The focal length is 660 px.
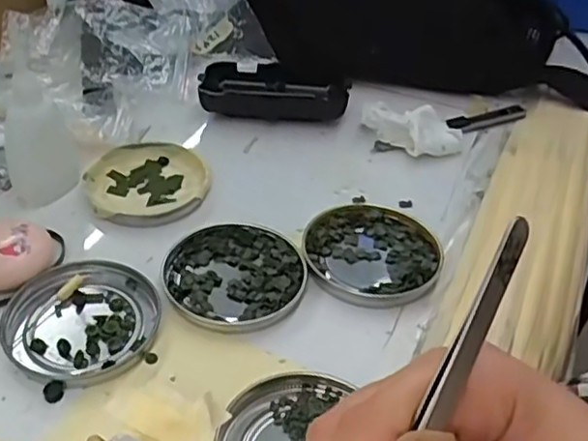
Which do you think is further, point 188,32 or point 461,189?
point 188,32

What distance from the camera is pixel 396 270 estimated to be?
0.38 m

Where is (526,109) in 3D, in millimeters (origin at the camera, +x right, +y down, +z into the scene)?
(180, -86, 532)

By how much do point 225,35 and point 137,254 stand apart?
25.7 centimetres

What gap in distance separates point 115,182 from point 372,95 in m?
0.21

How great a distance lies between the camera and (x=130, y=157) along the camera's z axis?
0.45 meters

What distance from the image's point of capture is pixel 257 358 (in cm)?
33.7

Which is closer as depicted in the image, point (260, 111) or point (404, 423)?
point (404, 423)

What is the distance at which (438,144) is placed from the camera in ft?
1.57

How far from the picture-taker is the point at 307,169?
45.9 centimetres

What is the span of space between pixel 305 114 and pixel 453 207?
137 millimetres

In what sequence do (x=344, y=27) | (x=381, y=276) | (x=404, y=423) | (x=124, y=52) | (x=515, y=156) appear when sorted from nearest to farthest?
(x=404, y=423) → (x=381, y=276) → (x=515, y=156) → (x=124, y=52) → (x=344, y=27)

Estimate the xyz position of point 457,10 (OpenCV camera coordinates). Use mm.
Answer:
(136, -175, 566)

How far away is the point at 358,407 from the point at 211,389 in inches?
6.52

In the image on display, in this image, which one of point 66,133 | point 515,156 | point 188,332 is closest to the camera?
point 188,332

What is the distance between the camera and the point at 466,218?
430 millimetres

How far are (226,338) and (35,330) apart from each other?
3.96 inches

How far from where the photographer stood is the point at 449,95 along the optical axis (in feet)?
1.80

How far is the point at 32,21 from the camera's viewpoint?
0.56 metres

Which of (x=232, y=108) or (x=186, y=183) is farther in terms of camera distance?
(x=232, y=108)

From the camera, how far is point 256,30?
1.850 feet

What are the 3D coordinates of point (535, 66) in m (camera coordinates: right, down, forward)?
(0.219, -0.140, 0.623)

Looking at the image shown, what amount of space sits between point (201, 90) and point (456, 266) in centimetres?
22.5
